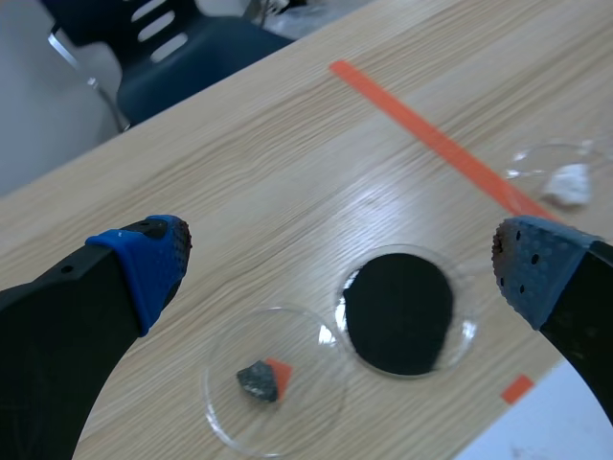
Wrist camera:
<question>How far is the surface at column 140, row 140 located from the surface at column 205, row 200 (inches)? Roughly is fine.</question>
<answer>5 inches</answer>
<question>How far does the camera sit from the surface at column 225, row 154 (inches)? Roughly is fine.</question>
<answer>14 inches</answer>
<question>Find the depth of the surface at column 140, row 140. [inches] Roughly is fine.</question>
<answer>15 inches</answer>
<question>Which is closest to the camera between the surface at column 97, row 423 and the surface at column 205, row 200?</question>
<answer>The surface at column 97, row 423</answer>
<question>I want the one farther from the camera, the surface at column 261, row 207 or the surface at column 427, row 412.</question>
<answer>The surface at column 261, row 207</answer>
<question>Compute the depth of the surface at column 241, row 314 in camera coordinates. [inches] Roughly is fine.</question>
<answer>11 inches</answer>
